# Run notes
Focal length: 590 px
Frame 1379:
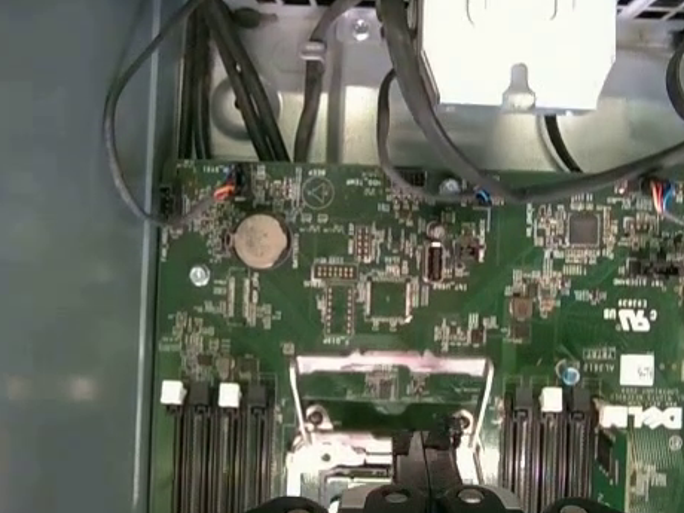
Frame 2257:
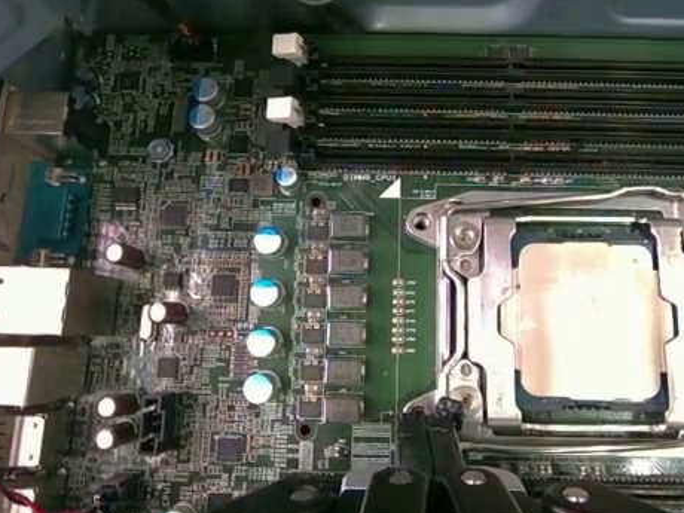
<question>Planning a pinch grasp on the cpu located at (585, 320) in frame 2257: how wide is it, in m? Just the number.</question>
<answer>0.046</answer>
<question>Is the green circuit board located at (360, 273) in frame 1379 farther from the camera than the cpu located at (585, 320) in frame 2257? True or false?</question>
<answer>true</answer>
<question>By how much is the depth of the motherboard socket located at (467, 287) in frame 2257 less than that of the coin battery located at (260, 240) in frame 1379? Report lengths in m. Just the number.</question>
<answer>0.050</answer>
